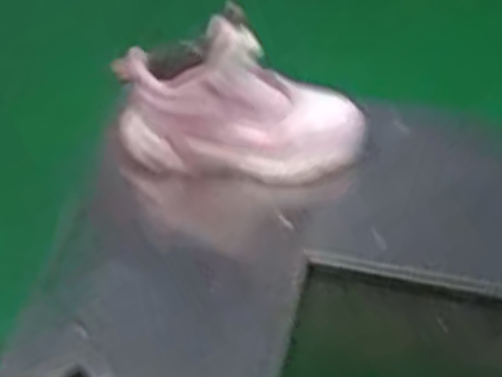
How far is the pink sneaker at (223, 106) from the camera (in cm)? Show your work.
Opposite edges: (119, 118), (365, 118)
Actual size across the line of sight ≈ 23.6 cm
Apparent size = 365 - 119 = 246 px
Focal length ≈ 1000 px
Depth = focal length · actual size / apparent size = 1000 · 23.6 / 246 = 95.9 cm
